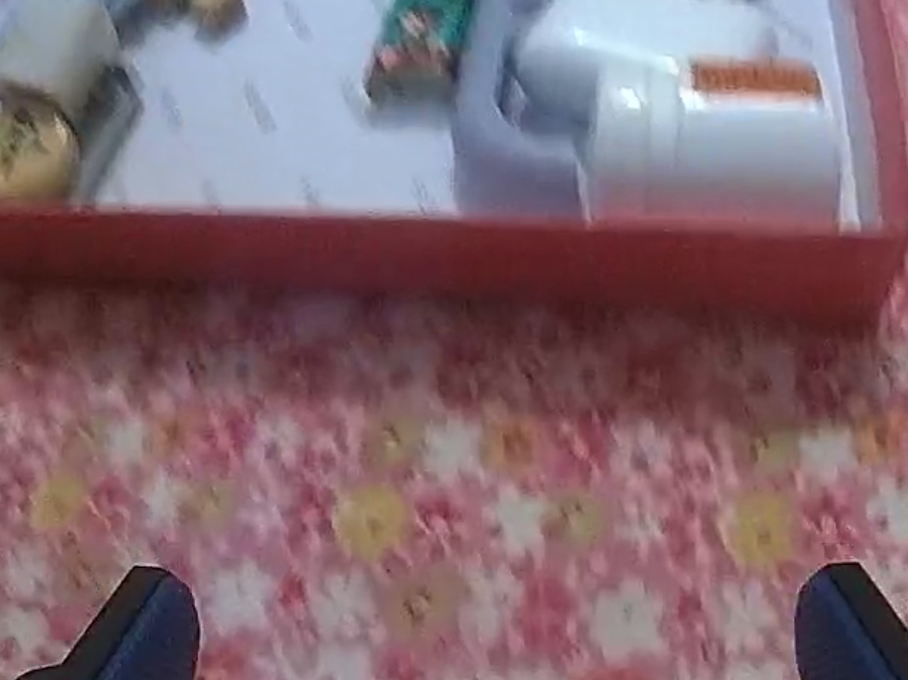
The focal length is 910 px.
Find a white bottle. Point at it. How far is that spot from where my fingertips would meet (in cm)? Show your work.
Where the fingertips would meet: at (508, 582), depth ≈ 12.9 cm
White bottle: at (700, 137), depth ≈ 14.9 cm
Ahead = object depth - fingertip depth = 14.9 - 12.9 = 2.0 cm
Right of the fingertips ≈ 3.3 cm
Down from the fingertips ≈ -6.9 cm
Straight-line distance = √(ahead² + right² + down²) = √(2.0² + 3.3² + (-6.9)²) = 7.9 cm
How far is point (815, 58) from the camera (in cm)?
20.9
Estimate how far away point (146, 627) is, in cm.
9.8
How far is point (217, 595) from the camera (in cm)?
15.6
